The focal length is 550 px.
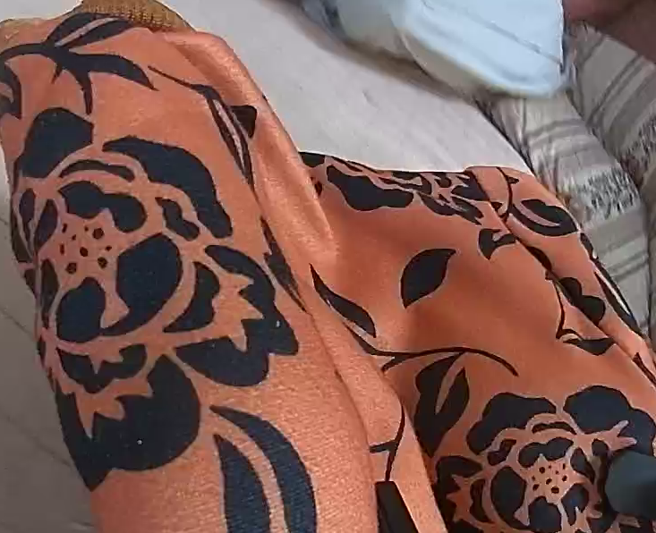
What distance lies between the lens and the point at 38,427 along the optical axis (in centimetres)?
15.7

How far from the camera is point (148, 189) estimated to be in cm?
10.3

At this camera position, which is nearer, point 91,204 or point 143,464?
point 143,464

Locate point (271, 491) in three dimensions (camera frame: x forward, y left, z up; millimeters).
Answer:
(80, 8, -35)

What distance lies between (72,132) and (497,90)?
577 mm

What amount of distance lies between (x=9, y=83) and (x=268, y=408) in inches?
3.90

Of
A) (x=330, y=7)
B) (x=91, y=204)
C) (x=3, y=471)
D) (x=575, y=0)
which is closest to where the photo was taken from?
(x=91, y=204)

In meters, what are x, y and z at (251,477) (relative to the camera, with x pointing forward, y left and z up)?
(0.080, 0.012, -0.033)

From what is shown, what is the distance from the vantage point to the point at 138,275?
0.307 feet

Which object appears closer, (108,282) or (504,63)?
(108,282)

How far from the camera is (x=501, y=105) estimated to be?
0.67 m

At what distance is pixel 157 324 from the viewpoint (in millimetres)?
90

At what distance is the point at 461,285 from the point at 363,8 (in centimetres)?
40.4

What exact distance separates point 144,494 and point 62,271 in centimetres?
4.5

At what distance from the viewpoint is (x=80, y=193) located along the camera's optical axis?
0.10m

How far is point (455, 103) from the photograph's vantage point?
24.18 inches

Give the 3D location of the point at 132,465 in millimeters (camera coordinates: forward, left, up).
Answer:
(79, 31, -31)

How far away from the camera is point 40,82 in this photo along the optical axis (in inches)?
4.27

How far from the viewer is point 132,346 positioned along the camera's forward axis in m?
0.09

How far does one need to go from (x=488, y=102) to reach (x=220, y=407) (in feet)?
2.19

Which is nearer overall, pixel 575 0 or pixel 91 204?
pixel 91 204

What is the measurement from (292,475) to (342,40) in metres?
0.52

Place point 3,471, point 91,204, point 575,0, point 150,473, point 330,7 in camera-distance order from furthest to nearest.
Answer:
1. point 575,0
2. point 330,7
3. point 3,471
4. point 91,204
5. point 150,473
